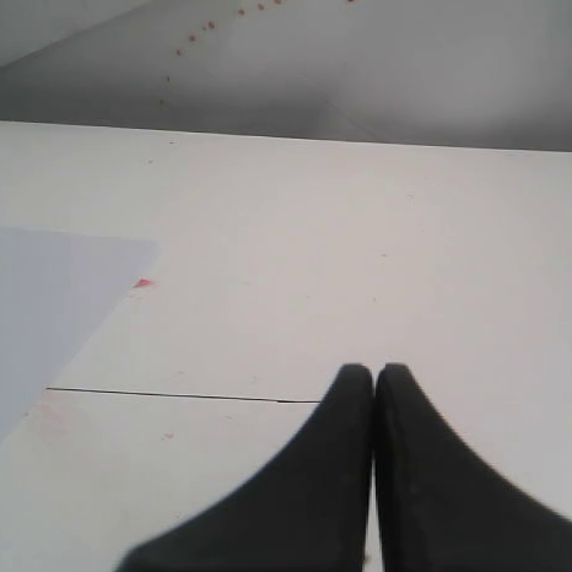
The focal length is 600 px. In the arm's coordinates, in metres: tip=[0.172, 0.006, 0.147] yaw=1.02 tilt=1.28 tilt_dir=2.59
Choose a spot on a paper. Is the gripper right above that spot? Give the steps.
Paper: pixel (34, 313)
Spot straight below the gripper: below the picture
Offset right in the picture ≈ -0.212 m
Offset up in the picture ≈ 0.231 m
Picture right, in the arm's axes = (cos(yaw), sin(yaw)) = (cos(1.02), sin(1.02)) = (0.523, 0.852)
Picture up, in the arm's axes = (-sin(yaw), cos(yaw)) = (-0.852, 0.523)
Move = offset right · picture right + offset up · picture up = -0.212 · (0.523, 0.852) + 0.231 · (-0.852, 0.523) = (-0.308, -0.060) m
New position = tip + move = (0.172, 0.006) + (-0.308, -0.060) = (-0.136, -0.054) m
Length of the move = √((-0.308)² + (-0.060)²) = 0.314 m
Lined up (within 0.02 m)? 0.314 ≥ 0.02, so no
